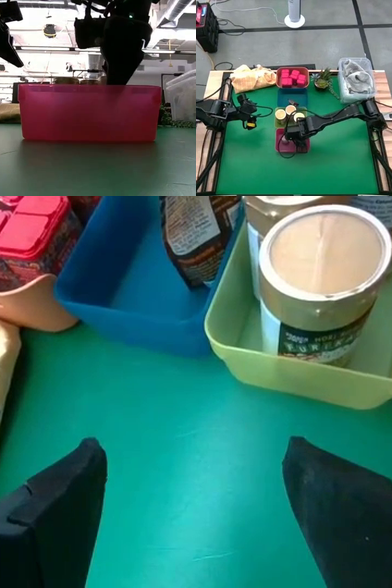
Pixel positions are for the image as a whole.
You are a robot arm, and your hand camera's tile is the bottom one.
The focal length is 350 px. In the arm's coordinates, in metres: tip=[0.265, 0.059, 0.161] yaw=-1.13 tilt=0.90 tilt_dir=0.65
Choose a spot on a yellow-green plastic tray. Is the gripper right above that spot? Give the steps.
Yellow-green plastic tray: at (322, 382)
Spot straight below the gripper: (235, 531)
Gap right in the picture: about 0.064 m
Gap up in the picture: about 0.076 m
Picture right, in the arm's axes = (cos(yaw), sin(yaw)) = (cos(-1.13), sin(-1.13)) = (0.427, -0.904)
Picture up, in the arm's axes = (-sin(yaw), cos(yaw)) = (0.904, 0.427)
Move = gap right * picture right + gap up * picture up = 0.064 * (0.427, -0.904) + 0.076 * (0.904, 0.427) = (0.096, -0.025) m
Target = tip + move = (0.265, 0.059) + (0.096, -0.025) = (0.361, 0.034) m
Distance to move = sqrt(0.096^2 + (-0.025)^2) = 0.099 m
Lined up (within 0.02 m)? 0.099 >= 0.02, so no
